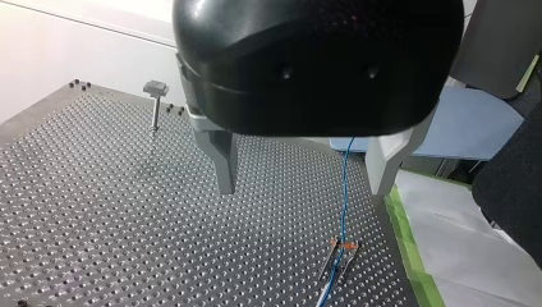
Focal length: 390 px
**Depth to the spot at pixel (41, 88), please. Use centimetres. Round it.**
Somewhere near 147 cm.

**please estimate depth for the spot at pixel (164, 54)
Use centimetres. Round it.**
About 142 cm from the camera.

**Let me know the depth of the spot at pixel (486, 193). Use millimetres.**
I'd say 1030 mm.

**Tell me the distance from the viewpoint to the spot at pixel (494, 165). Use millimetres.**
Close to 1029 mm.

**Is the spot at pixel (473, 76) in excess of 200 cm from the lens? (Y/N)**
N.

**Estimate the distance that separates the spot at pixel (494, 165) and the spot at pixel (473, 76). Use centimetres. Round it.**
roughly 52 cm

